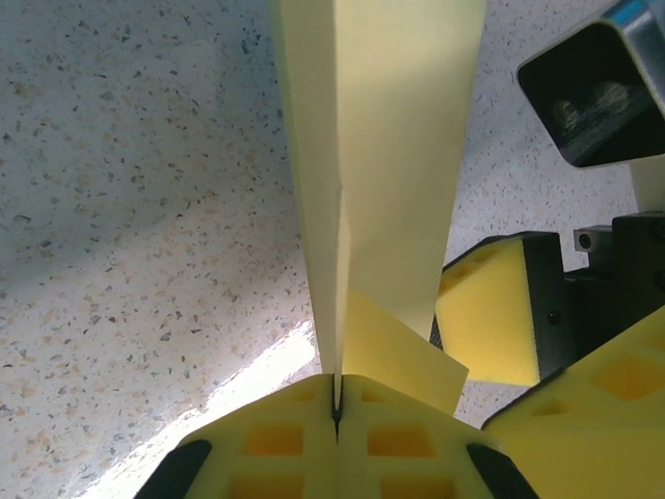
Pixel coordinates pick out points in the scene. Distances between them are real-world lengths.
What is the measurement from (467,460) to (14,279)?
15.1 centimetres

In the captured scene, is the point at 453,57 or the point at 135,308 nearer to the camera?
the point at 453,57

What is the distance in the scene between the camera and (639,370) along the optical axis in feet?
0.24

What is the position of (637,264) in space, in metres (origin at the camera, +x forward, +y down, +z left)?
(0.129, 0.005, -0.098)

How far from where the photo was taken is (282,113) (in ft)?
0.62

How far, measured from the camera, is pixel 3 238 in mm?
134

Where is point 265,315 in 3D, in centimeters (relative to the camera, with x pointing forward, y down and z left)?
(18.7, 3.1, 3.1)

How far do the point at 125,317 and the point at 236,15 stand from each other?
0.448 feet

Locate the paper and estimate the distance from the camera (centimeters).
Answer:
(384, 156), 10.1 centimeters

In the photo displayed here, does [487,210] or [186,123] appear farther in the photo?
[487,210]

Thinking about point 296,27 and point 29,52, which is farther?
point 29,52

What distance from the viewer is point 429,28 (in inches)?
3.75

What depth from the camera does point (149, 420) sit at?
160mm

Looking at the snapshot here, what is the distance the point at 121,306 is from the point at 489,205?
232 mm

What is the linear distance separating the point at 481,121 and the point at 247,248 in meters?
0.19

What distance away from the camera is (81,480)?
0.485ft

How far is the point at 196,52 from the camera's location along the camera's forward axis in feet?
0.55

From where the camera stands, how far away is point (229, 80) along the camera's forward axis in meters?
0.18
